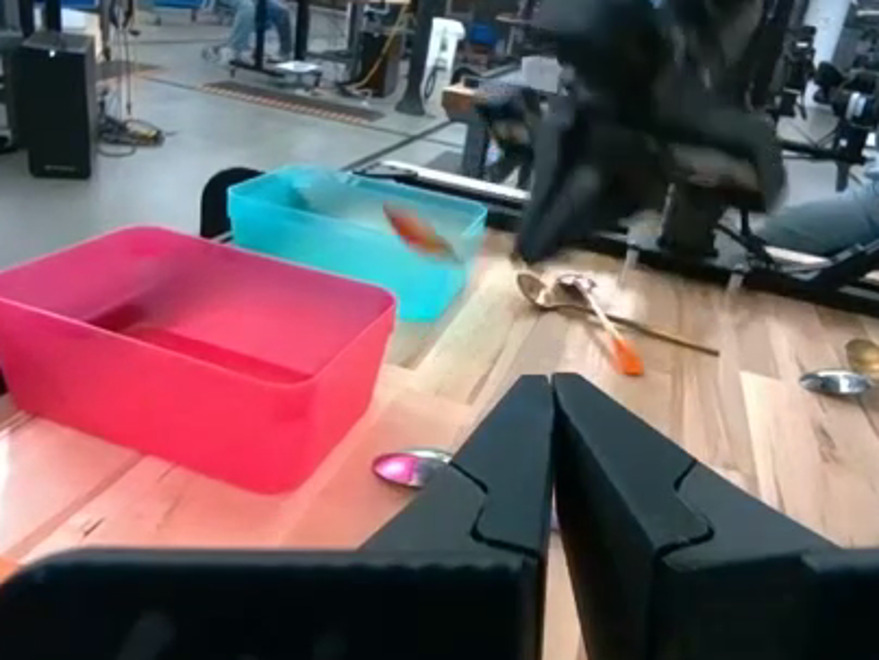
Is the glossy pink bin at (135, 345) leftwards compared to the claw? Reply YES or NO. YES
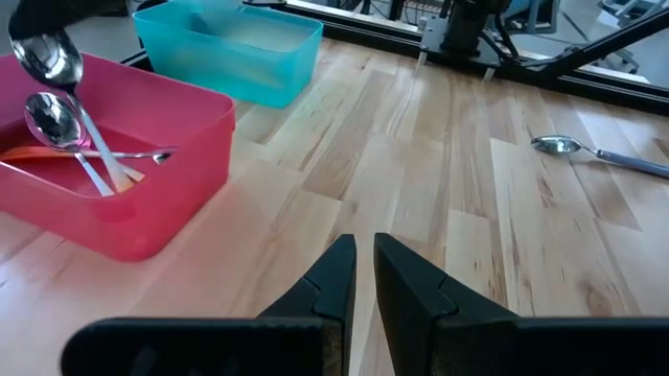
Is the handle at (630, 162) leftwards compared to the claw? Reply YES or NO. NO
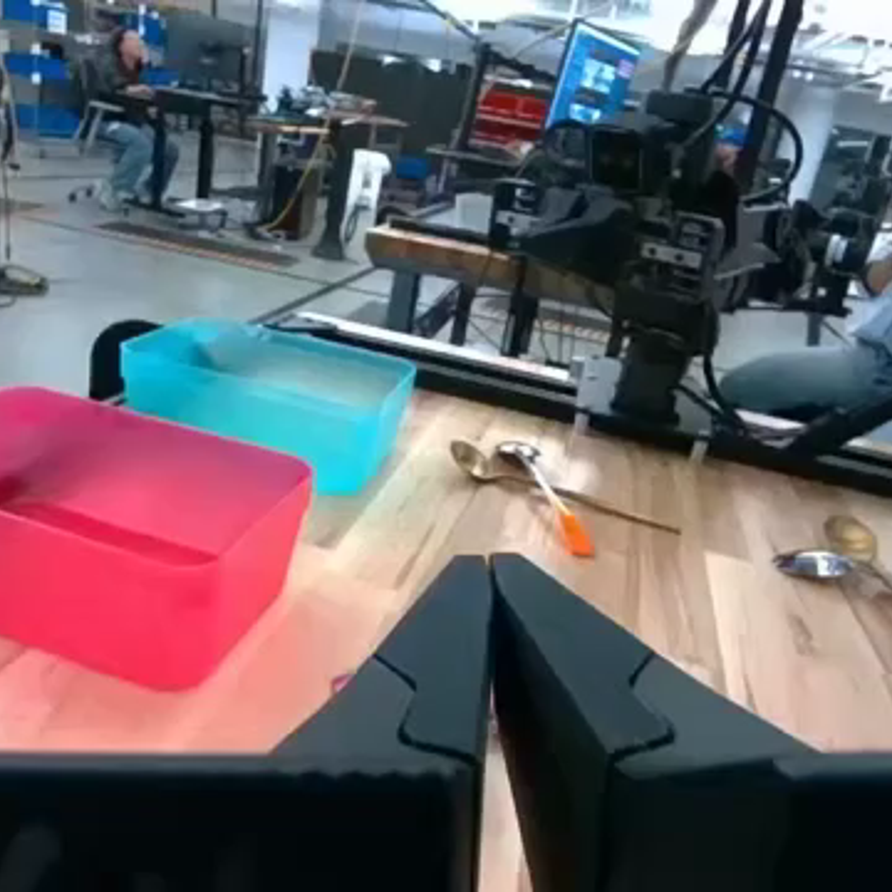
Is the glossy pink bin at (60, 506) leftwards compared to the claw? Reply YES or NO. YES
